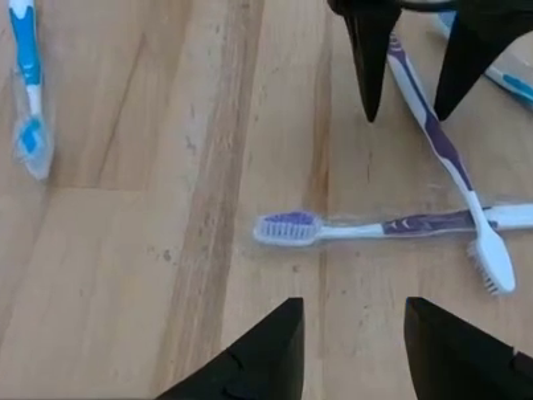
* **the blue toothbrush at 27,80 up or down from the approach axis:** up
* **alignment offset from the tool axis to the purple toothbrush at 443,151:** 7cm right, then 2cm up
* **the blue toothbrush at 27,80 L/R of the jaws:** left
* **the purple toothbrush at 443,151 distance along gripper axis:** 16cm
